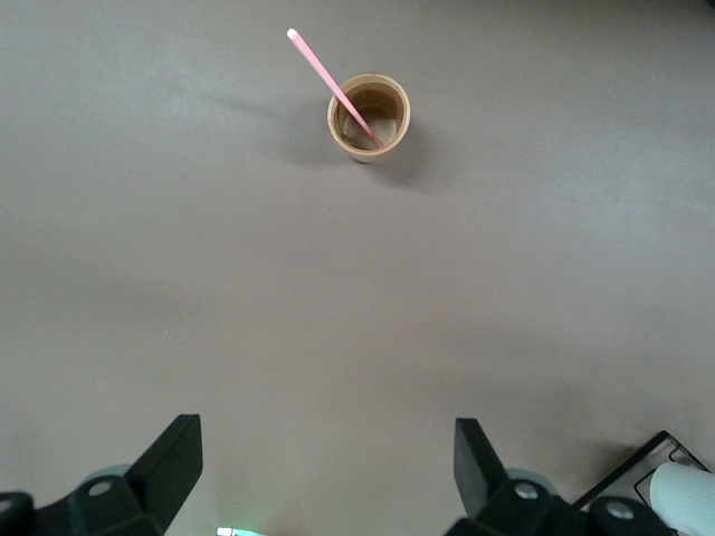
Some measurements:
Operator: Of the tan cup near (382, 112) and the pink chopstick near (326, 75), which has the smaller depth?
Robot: the pink chopstick
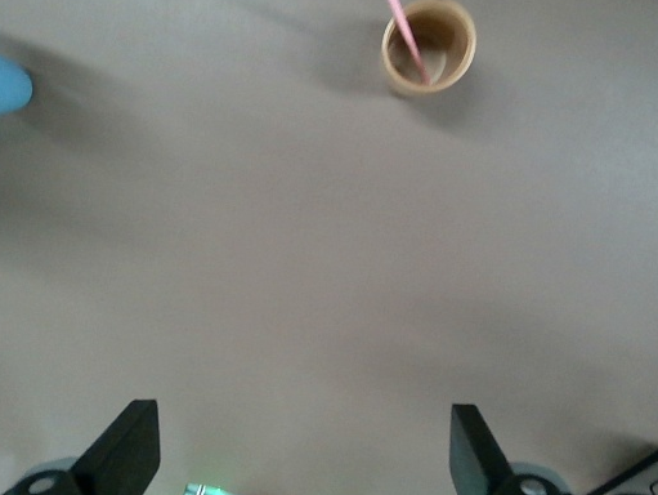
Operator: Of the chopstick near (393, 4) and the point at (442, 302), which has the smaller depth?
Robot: the chopstick near (393, 4)
